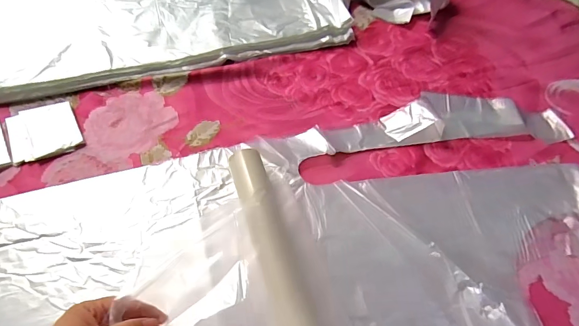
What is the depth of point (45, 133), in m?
0.480
